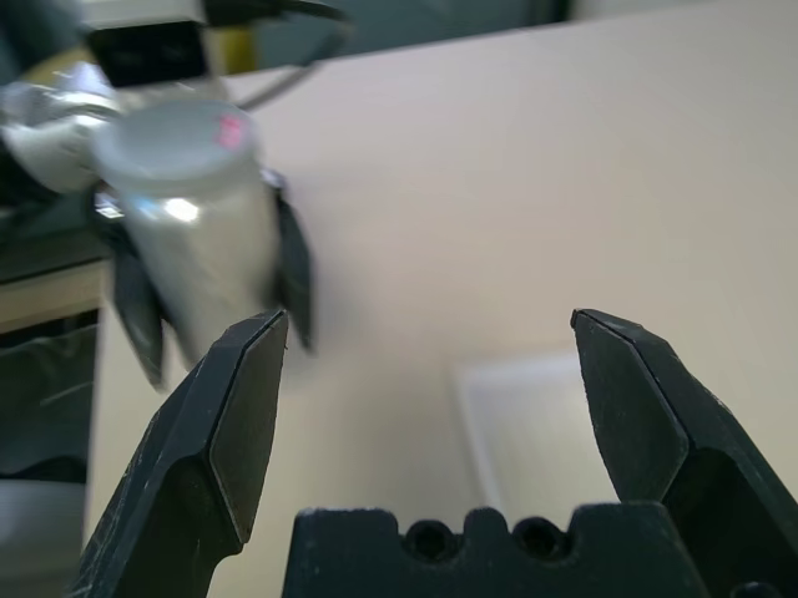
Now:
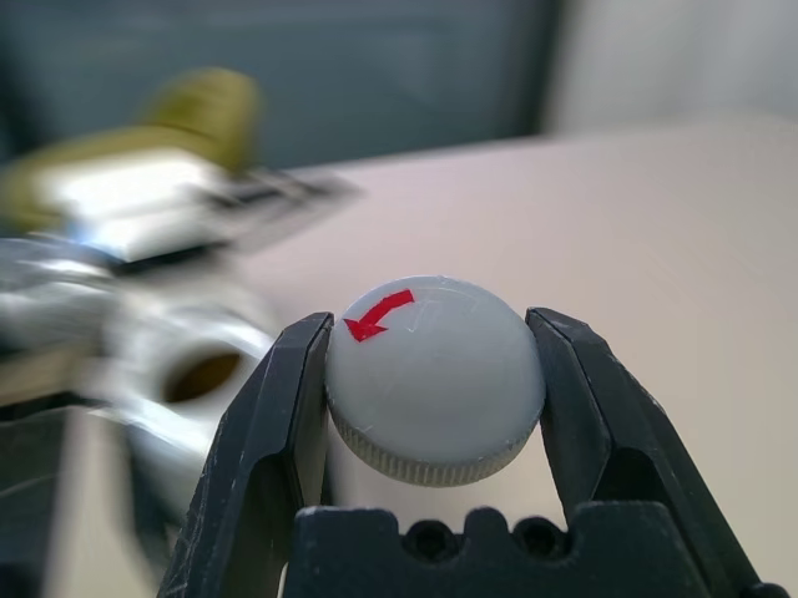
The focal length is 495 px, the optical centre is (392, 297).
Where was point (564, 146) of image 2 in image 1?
[592, 33]
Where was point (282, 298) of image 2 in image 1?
[294, 181]
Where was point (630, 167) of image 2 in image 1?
[662, 51]
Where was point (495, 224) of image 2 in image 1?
[512, 110]
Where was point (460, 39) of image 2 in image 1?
out of view
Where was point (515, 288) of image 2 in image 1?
[528, 167]
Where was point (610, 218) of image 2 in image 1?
[634, 101]
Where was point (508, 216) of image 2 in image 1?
[525, 102]
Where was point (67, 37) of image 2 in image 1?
out of view
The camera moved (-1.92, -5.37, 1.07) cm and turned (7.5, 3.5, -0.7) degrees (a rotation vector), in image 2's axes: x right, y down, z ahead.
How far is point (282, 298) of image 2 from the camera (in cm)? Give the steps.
Match in image 1: (294, 181)
Lens distortion: small
With the camera's turn undone = (294, 181) rotated by (-7.5, -3.5, 0.7) degrees = (266, 245)
Shift in y = 245 - 298 = -53 px
Pixels from centre = 245 - 297 = -52 px
Depth = (focal length * move down - pixels from centre * move ahead) / shift = (495 * (-5.37) - (-52) * 1.07) / (-53) = (-2658.15 - (-55.64)) / (-53) = -2602.51 / (-53) = 49.1 cm
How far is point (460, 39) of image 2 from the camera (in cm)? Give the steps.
Match in image 1: out of view, so can't triangulate
Estimated depth ≈ 142.5 cm
